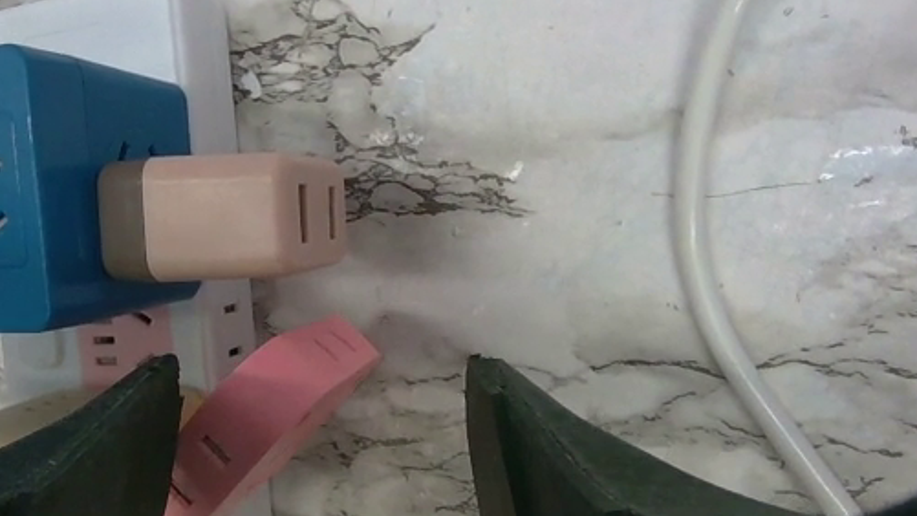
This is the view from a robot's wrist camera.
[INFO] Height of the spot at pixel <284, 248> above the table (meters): 0.071
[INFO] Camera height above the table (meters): 0.202
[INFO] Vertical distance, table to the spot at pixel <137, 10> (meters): 0.031
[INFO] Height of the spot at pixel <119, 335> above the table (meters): 0.030
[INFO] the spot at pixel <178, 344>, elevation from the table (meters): 0.030
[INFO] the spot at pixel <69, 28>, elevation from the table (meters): 0.031
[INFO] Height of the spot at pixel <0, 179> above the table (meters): 0.089
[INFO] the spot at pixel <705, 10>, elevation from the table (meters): 0.000
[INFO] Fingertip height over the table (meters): 0.066
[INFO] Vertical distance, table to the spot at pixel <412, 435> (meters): 0.000
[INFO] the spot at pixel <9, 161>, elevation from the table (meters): 0.089
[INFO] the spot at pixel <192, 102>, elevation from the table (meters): 0.028
